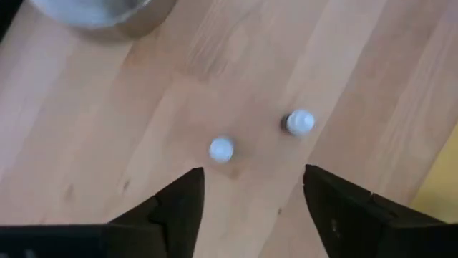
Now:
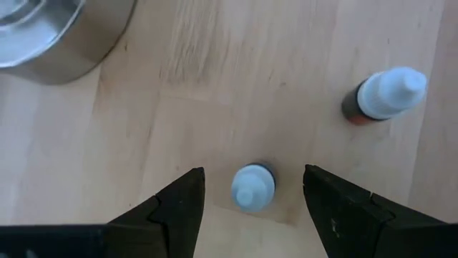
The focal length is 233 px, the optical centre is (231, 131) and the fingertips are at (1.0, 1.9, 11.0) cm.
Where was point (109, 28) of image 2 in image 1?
[149, 22]
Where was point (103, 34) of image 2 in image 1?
[144, 25]
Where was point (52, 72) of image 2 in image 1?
[97, 39]
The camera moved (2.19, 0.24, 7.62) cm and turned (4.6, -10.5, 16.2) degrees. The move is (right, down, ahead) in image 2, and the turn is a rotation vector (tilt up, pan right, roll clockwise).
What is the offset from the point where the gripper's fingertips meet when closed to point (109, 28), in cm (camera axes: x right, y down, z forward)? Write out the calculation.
Match in image 1: (149, 22)
Lens distortion: small
With the camera's turn undone = (149, 22) rotated by (-4.6, 10.5, -16.2) degrees = (174, 68)
Disparity in x = 174 − 109 = 65 px
Pixels from centre = 174 − 231 = -57 px
Depth = (focal length × move right − pixels from centre × move ahead) / disparity = (233 × 2.19 − (-57) × 7.62) / 65 = (510.27 − (-434.34)) / 65 = 944.61 / 65 = 14.5 cm
Right of the camera = (x − centre x) × depth / focal length = (109 − 231) × 14.5 / 233 = -7.6 cm
Down from the camera = (y − centre y) × depth / focal length = (28 − 131) × 14.5 / 233 = -6.4 cm
From the fingertips = (right, down, depth) − fingertips = (-7.6, -6.4, 14.5) − (1.0, 1.9, 11.0) = (-8.6, -8.3, 3.5) cm
Would the fingertips close on that exact spot? no
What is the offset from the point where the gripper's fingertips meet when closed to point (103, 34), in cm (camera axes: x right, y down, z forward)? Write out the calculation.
Match in image 1: (144, 25)
Lens distortion: small
With the camera's turn undone = (144, 25) rotated by (-4.6, 10.5, -16.2) degrees = (170, 72)
Disparity in x = 170 − 103 = 67 px
Pixels from centre = 170 − 231 = -61 px
Depth = (focal length × move right − pixels from centre × move ahead) / disparity = (233 × 2.19 − (-61) × 7.62) / 67 = (510.27 − (-464.82)) / 67 = 975.09 / 67 = 14.6 cm
Right of the camera = (x − centre x) × depth / focal length = (103 − 231) × 14.6 / 233 = -8.0 cm
Down from the camera = (y − centre y) × depth / focal length = (34 − 131) × 14.6 / 233 = -6.1 cm
From the fingertips = (right, down, depth) − fingertips = (-8.0, -6.1, 14.6) − (1.0, 1.9, 11.0) = (-9.0, -8.0, 3.6) cm
Would the fingertips close on that exact spot? no
